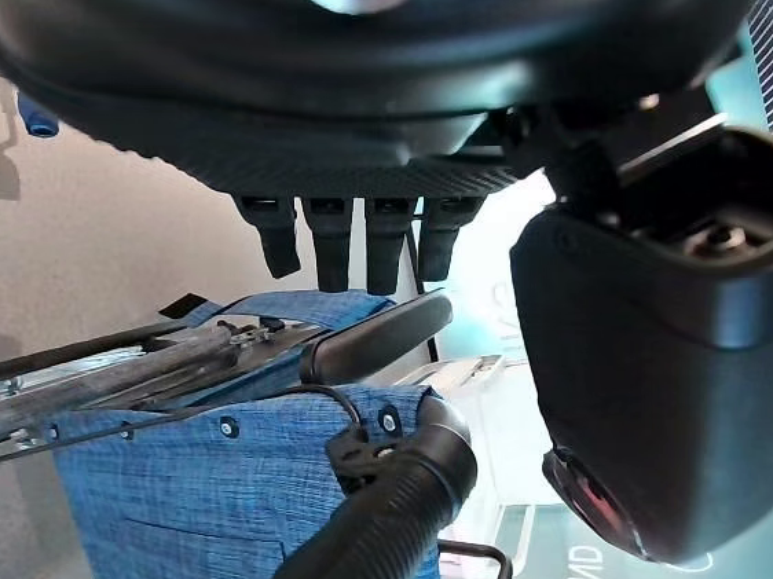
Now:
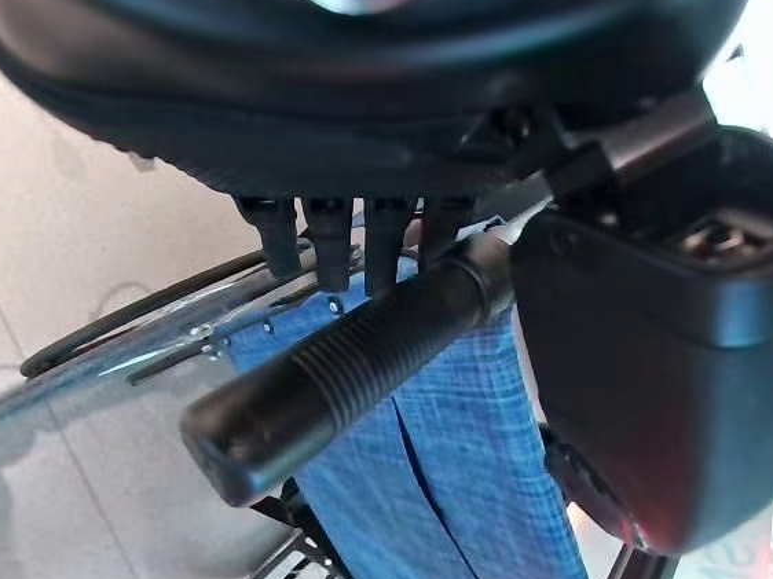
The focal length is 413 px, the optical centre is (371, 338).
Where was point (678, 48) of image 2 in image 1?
on the gripper
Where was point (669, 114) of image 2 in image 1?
on the gripper
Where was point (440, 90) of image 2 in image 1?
on the gripper
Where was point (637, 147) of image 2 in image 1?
on the gripper
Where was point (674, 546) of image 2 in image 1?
on the gripper
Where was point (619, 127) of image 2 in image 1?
on the gripper
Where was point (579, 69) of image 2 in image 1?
on the gripper
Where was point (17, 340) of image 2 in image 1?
out of view
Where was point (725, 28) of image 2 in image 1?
on the gripper
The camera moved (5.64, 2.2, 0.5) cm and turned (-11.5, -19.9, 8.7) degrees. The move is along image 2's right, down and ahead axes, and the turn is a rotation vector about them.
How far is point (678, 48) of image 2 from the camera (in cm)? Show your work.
Match in image 1: it moves with the camera, so can't triangulate
Depth: about 4.4 cm
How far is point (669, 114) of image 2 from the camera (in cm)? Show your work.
Match in image 1: it moves with the camera, so can't triangulate
Depth: about 5.0 cm
